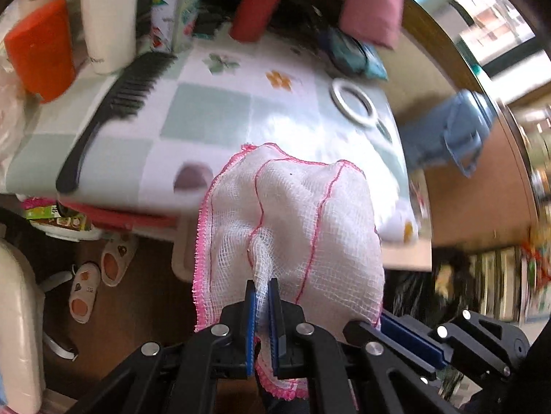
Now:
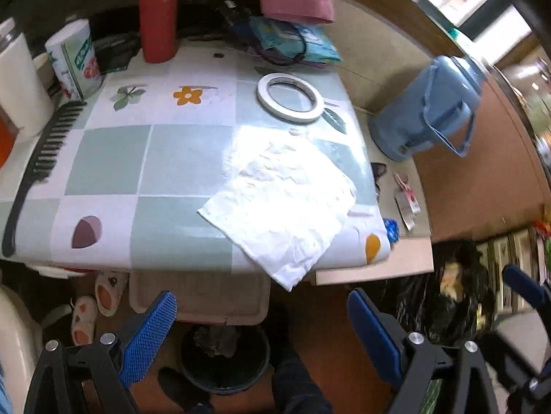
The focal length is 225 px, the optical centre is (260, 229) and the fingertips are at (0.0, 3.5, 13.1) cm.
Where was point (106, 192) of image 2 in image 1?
[211, 143]
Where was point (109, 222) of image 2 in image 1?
[216, 170]
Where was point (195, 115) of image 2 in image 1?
[287, 98]
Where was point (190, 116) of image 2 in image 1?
[283, 98]
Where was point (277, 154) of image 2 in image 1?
[349, 147]
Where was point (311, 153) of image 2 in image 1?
[371, 152]
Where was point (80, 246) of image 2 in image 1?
[183, 187]
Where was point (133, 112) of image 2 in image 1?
[231, 80]
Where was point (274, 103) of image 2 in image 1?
[345, 105]
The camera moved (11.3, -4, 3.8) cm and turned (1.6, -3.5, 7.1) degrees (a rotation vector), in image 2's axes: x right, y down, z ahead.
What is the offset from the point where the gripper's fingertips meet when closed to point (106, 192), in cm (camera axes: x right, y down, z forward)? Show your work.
Same point in image 1: (211, 143)
Lens distortion: too large to triangulate
Estimated depth ≈ 19.1 cm
Right of the camera ≈ -16.1 cm
Down from the camera ≈ -3.9 cm
From the fingertips = (right, down, depth) − fingertips = (-16.1, -3.9, 19.1) − (0.0, 3.5, 13.1) = (-16.1, -7.4, 6.0) cm
If I closed now, would that point be between the fingertips? no
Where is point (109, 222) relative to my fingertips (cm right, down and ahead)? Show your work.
Same point in image 1: (216, 170)
Lens distortion: too large to triangulate
Estimated depth ≈ 18.3 cm
Right of the camera ≈ -14.7 cm
Down from the camera ≈ -0.7 cm
From the fingertips = (right, down, depth) − fingertips = (-14.7, -0.7, 18.3) − (0.0, 3.5, 13.1) = (-14.7, -4.2, 5.2) cm
If I closed now, would that point be between the fingertips? no
